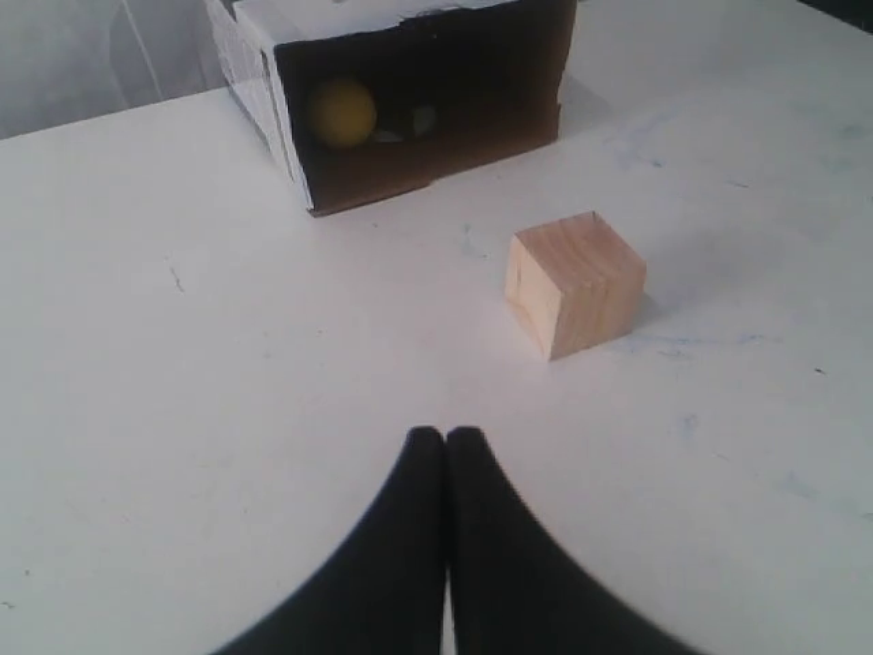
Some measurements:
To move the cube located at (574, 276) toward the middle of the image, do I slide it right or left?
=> Left.
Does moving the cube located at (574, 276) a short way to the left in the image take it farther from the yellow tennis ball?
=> No.
